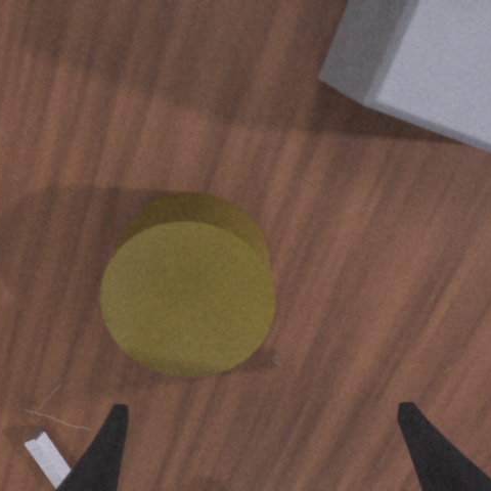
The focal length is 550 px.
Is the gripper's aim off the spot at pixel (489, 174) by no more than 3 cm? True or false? False
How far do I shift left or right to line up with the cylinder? Left 1.7 cm
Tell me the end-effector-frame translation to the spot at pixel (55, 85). Left 4.7 cm; up 7.1 cm; forward 2.4 cm
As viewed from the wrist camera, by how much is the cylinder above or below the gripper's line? Up 3.2 cm
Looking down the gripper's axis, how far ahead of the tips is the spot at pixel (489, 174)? 2.1 cm
